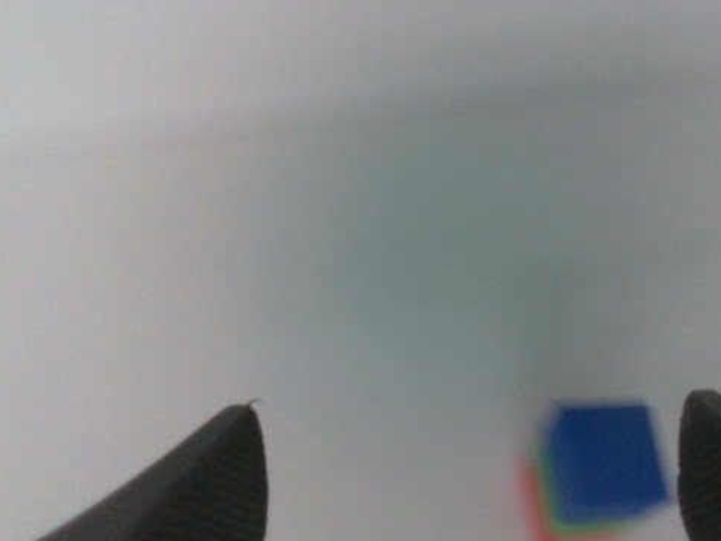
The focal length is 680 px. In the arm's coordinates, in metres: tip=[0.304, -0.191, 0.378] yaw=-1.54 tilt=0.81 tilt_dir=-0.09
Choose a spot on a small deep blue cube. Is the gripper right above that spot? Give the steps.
Small deep blue cube: at (606, 472)
Where the gripper would land: below the image
Gap right in the image ≈ 0.095 m
Gap up in the image ≈ 0.028 m
Image right, in the arm's axes = (cos(yaw), sin(yaw)) = (cos(-1.54), sin(-1.54)) = (0.031, -1.000)
Image up, in the arm's axes = (-sin(yaw), cos(yaw)) = (1.000, 0.031)
Move = gap right × image right + gap up × image up = 0.095 × (0.031, -1.000) + 0.028 × (1.000, 0.031) = (0.031, -0.094) m
Goal = tip + move = (0.304, -0.191) + (0.031, -0.094) = (0.335, -0.285) m
Length of the move = √(0.031² + (-0.094)²) = 0.099 m
Lined up (within 0.02 m)? 0.099 ≥ 0.02, so no
